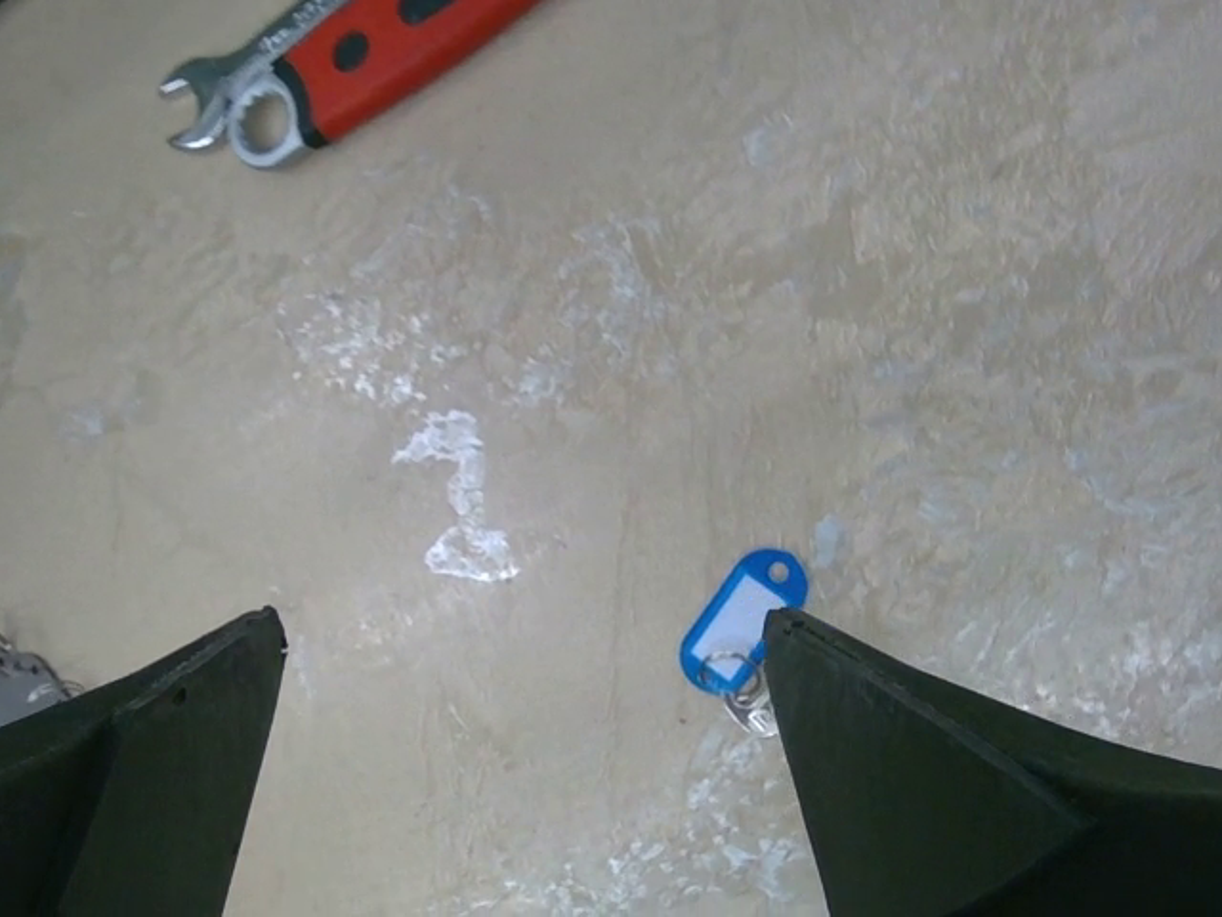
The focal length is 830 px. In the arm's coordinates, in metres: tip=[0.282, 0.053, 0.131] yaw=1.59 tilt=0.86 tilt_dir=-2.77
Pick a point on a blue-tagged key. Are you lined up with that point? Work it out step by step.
Blue-tagged key: pixel (724, 648)
Going straight down, the gripper lands at: (664, 604)
Error right in the image ≈ 0.018 m
Error up in the image ≈ -0.012 m
Image right, in the arm's axes = (cos(yaw), sin(yaw)) = (cos(1.59), sin(1.59)) = (-0.019, 1.000)
Image up, in the arm's axes = (-sin(yaw), cos(yaw)) = (-1.000, -0.019)
Move = error right · image right + error up · image up = 0.018 · (-0.019, 1.000) + (-0.012) · (-1.000, -0.019) = (0.012, 0.018) m
New position = tip + move = (0.282, 0.053) + (0.012, 0.018) = (0.294, 0.071) m
Distance to move = √(0.012² + 0.018²) = 0.022 m
Lined up (within 0.02 m)? 0.022 ≥ 0.02, so no
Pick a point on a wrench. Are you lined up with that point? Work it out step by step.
Wrench: pixel (212, 77)
Going straight down, the gripper lands at: (664, 604)
Error right in the image ≈ -0.156 m
Error up in the image ≈ 0.186 m
Image right, in the arm's axes = (cos(yaw), sin(yaw)) = (cos(1.59), sin(1.59)) = (-0.019, 1.000)
Image up, in the arm's axes = (-sin(yaw), cos(yaw)) = (-1.000, -0.019)
Move = error right · image right + error up · image up = -0.156 · (-0.019, 1.000) + 0.186 · (-1.000, -0.019) = (-0.183, -0.160) m
New position = tip + move = (0.282, 0.053) + (-0.183, -0.160) = (0.099, -0.107) m
Distance to move = √((-0.183)² + (-0.160)²) = 0.243 m
Lined up (within 0.02 m)? 0.243 ≥ 0.02, so no
